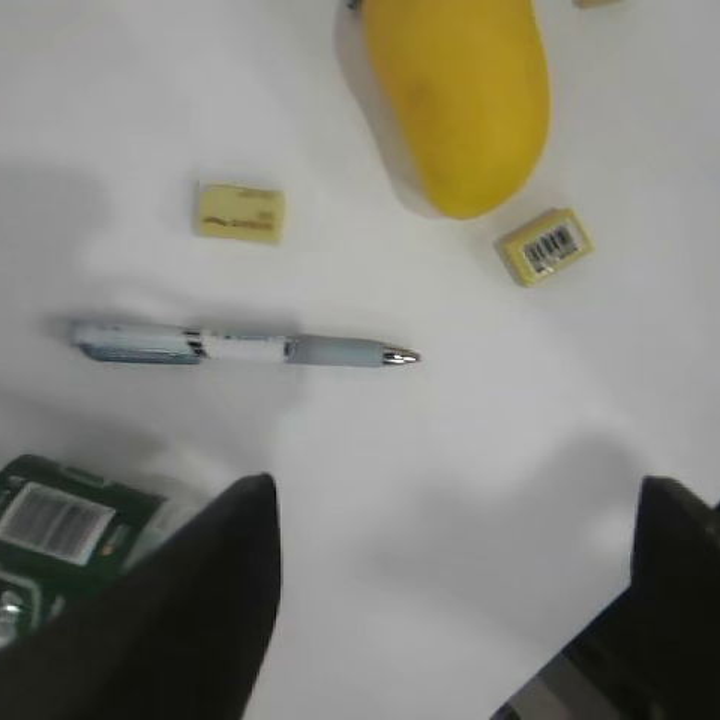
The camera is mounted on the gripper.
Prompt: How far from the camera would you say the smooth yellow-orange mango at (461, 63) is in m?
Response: 0.260 metres.

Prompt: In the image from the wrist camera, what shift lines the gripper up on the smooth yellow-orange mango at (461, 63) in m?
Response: 0.004 metres to the right, 0.068 metres up.

